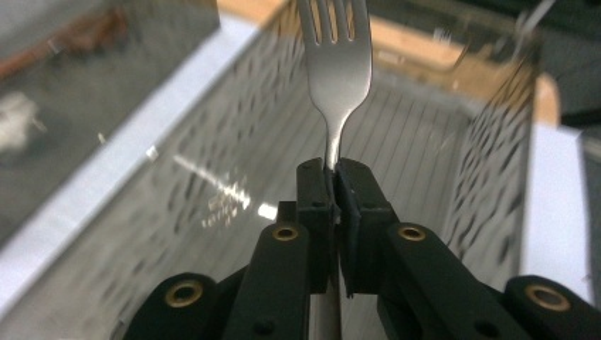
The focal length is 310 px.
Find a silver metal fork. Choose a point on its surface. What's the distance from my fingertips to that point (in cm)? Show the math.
Where the fingertips would meet: pixel (324, 187), depth ≈ 11.2 cm
Silver metal fork: pixel (339, 53), depth ≈ 10.8 cm
Forward = object depth − fingertip depth = 10.8 − 11.2 = -0.4 cm
Right of the fingertips ≈ 0.5 cm
Down from the fingertips ≈ -4.7 cm
Total distance = √(forward² + right² + down²) = √((-0.4)² + 0.5² + (-4.7)²) = 4.7 cm
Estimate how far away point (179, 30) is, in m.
0.243
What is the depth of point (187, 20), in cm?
24.6
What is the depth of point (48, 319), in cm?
11.1
